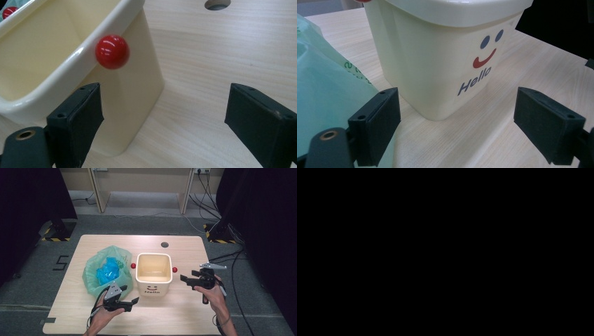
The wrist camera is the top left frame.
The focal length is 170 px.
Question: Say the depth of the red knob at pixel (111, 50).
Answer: 12.3 cm

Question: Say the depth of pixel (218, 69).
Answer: 25.7 cm

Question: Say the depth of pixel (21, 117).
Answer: 11.0 cm

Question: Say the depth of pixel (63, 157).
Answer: 6.7 cm

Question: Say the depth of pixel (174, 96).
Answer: 25.1 cm

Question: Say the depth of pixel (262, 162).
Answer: 7.1 cm

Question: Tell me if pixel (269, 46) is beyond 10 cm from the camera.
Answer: yes

